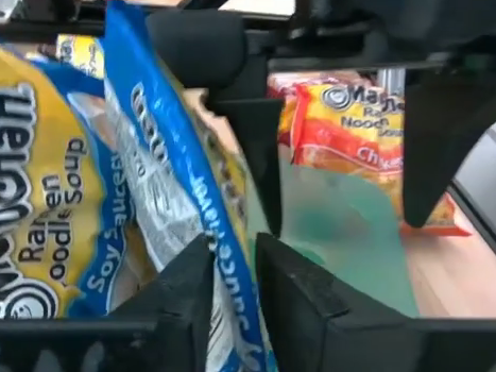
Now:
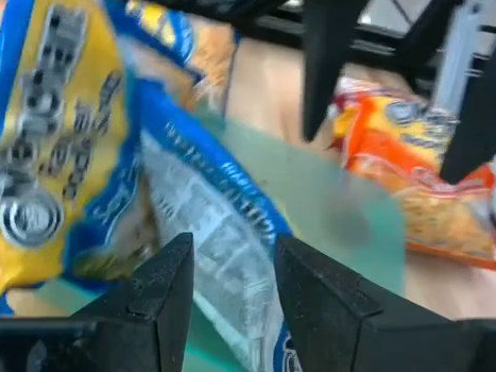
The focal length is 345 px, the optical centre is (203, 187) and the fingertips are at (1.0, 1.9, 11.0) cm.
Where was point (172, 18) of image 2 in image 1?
[101, 43]
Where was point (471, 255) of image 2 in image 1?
[432, 225]
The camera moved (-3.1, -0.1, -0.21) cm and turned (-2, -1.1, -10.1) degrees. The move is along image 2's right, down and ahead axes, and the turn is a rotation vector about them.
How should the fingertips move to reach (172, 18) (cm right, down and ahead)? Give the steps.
In image 1: (101, 43)
Lens distortion: small
Without the rotation = (101, 43) rotated by (2, 1.1, 10.1) degrees = (135, 14)
Parallax in x = 135 - 172 = -37 px
Pixels from centre = 135 - 203 = -68 px
Depth = (focal length · move right - pixels from centre · move ahead) / parallax = (345 · (-3.1) - (-68) · (-0.21)) / (-37) = (-1069.5 - 14.28) / (-37) = -1083.78 / (-37) = 29.3 cm
Right of the camera = (x - centre x) · depth / focal length = (172 - 203) · 29.3 / 345 = -2.6 cm
Down from the camera = (y - centre y) · depth / focal length = (18 - 187) · 29.3 / 345 = -14.4 cm
Offset = (right, down, depth) - fingertips = (-2.6, -14.4, 29.3) - (1.0, 1.9, 11.0) = (-3.6, -16.3, 18.3) cm
Between the fingers? no
